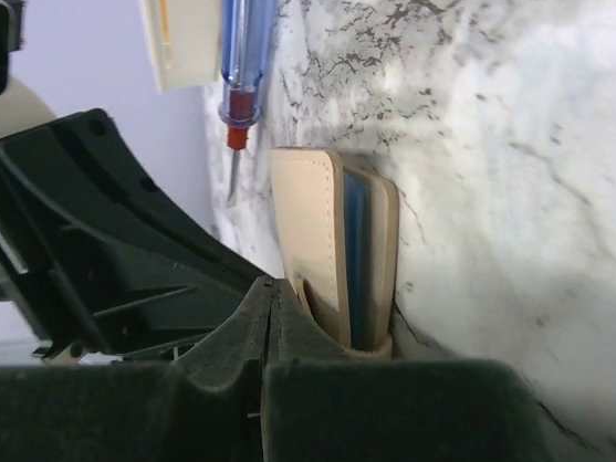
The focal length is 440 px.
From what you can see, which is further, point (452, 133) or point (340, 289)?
point (340, 289)

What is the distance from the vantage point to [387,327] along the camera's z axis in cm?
12.0

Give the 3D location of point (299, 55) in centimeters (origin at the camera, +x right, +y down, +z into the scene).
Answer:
(-0.3, -6.8, 16.8)

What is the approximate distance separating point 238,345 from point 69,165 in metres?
0.118

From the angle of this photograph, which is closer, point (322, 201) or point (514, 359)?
point (514, 359)

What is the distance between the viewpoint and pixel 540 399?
0.227 feet

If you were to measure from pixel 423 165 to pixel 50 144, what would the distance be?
0.142 metres

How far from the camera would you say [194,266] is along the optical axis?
0.534 ft

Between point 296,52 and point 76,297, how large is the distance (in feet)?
0.426

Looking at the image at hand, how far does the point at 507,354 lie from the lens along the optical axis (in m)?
0.075

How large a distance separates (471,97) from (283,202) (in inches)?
3.27

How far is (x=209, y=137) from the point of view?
2.116 ft

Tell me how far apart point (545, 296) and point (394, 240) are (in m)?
0.046

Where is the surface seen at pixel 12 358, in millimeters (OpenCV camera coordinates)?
(-307, 133, 438)

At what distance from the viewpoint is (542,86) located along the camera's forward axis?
0.061 m

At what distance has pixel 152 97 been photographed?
2.299 ft

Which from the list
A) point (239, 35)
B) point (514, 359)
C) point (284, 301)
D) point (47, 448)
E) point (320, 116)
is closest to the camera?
point (47, 448)

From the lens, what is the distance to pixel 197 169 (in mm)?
761

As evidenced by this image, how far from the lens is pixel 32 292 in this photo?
169mm

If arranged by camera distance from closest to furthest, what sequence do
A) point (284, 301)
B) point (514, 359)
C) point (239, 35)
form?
1. point (514, 359)
2. point (284, 301)
3. point (239, 35)

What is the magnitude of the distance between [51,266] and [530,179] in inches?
6.71

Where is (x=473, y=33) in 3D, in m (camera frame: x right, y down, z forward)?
(0.028, -0.033, 0.073)
